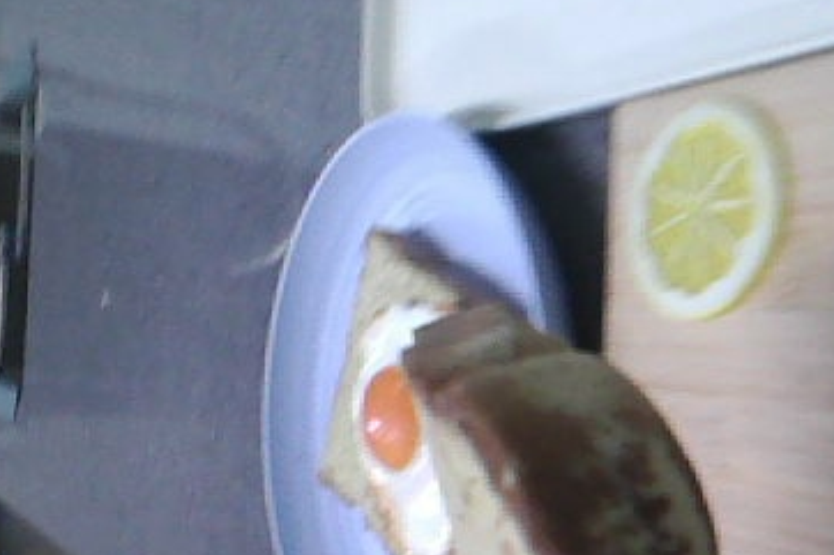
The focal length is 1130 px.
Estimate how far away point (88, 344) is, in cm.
87.5
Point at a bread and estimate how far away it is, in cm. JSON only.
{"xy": [584, 533], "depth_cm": 10.0}
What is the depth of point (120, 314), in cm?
80.4
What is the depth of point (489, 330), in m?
0.137
